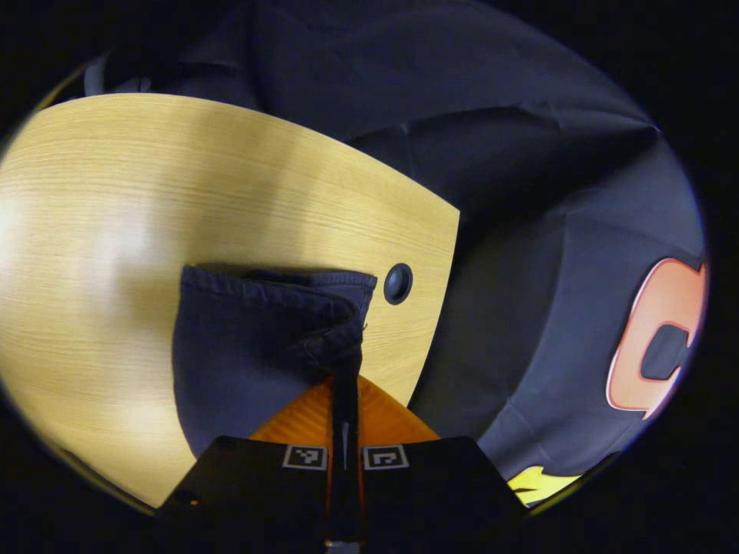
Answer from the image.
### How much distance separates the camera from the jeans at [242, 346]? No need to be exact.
about 176 millimeters

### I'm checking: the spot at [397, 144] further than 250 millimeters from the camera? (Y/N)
Y

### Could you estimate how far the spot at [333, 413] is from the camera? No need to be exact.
about 99 millimeters

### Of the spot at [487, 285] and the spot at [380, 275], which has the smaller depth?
the spot at [380, 275]

